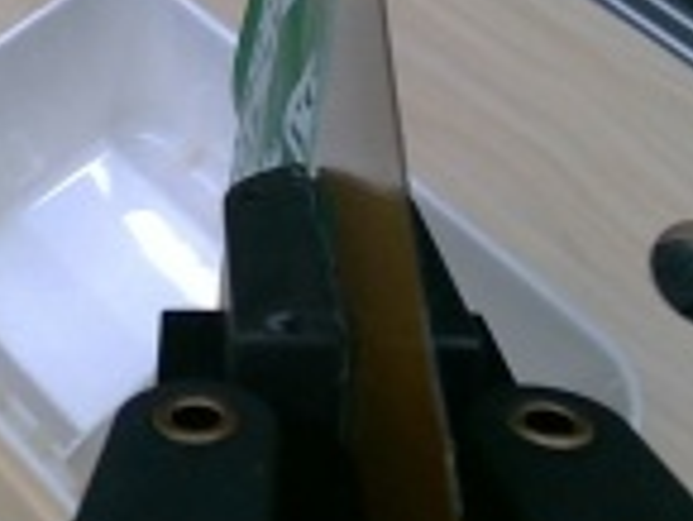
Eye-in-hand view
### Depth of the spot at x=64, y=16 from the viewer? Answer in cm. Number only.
35.7

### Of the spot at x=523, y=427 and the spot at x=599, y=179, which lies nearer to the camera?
spot at x=523, y=427

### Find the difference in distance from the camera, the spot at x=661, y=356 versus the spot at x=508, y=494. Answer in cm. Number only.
35.9

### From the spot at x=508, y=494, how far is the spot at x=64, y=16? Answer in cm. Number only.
32.6

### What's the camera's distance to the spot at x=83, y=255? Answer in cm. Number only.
40.7

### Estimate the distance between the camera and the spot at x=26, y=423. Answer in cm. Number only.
36.6

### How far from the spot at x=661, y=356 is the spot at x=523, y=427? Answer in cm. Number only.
36.9

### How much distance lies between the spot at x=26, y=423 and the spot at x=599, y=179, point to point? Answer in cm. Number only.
25.6

